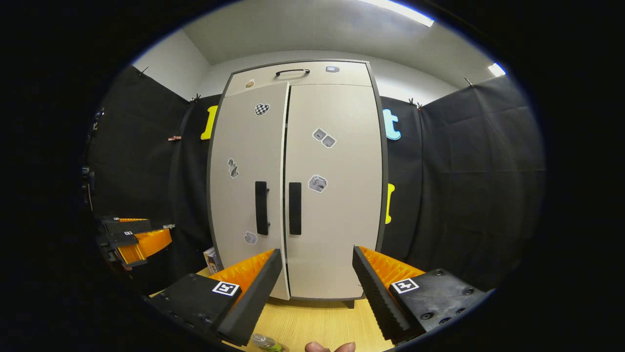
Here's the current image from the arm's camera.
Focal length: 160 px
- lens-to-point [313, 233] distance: 35.6 cm
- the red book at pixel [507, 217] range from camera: Not in frame
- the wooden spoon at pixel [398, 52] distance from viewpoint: Not found
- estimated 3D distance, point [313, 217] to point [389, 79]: 191.4 cm
